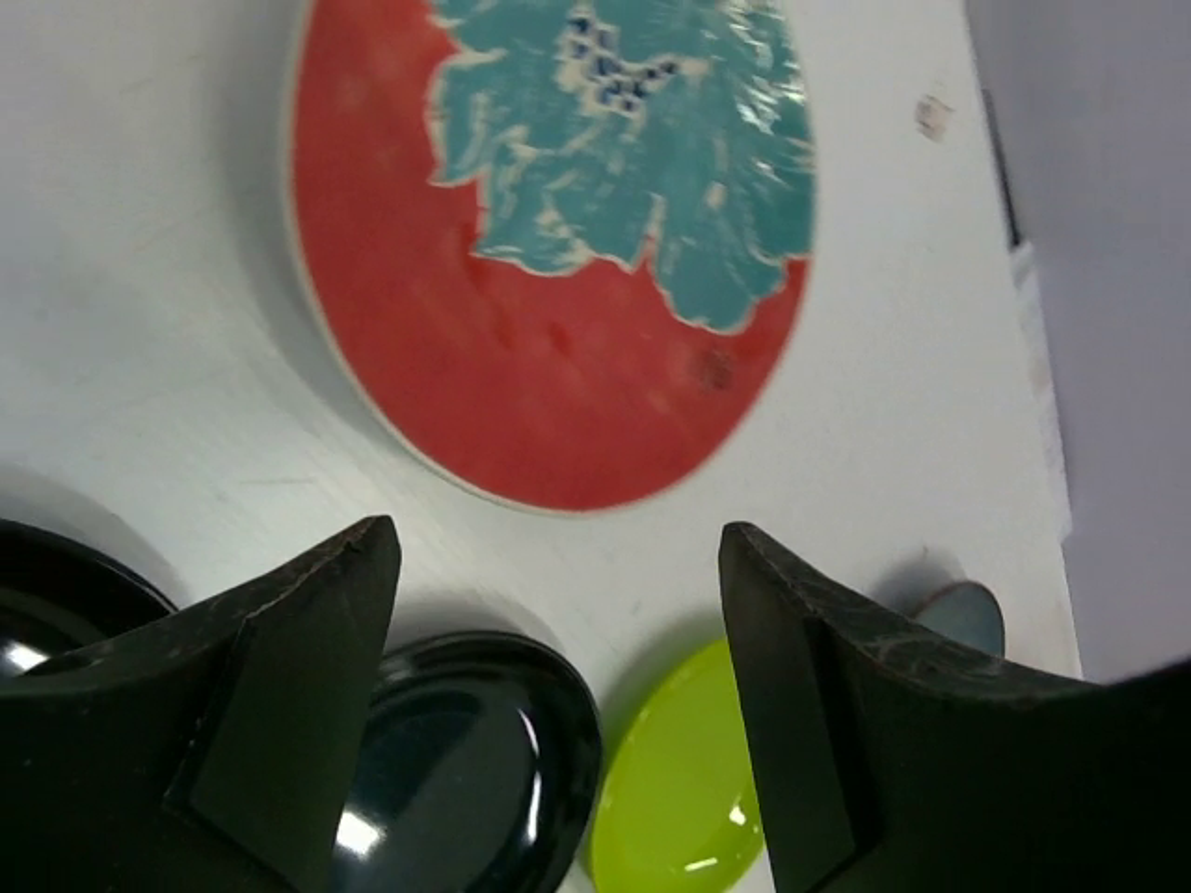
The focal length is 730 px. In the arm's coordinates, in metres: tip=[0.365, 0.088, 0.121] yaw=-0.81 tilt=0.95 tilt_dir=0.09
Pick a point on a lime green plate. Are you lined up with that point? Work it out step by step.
Lime green plate: at (676, 828)
Going straight down, the gripper lands at: (352, 458)
Offset right in the image ≈ 0.153 m
Offset up in the image ≈ -0.208 m
Image right, in the arm's axes = (cos(yaw), sin(yaw)) = (cos(-0.81), sin(-0.81)) = (0.689, -0.724)
Image up, in the arm's axes = (-sin(yaw), cos(yaw)) = (0.724, 0.689)
Move = offset right * image right + offset up * image up = 0.153 * (0.689, -0.724) + (-0.208) * (0.724, 0.689) = (-0.045, -0.254) m
Goal = tip + move = (0.365, 0.088) + (-0.045, -0.254) = (0.320, -0.166) m
Distance to move = sqrt((-0.045)^2 + (-0.254)^2) = 0.258 m
Lined up (within 0.02 m)? 0.258 >= 0.02, so no
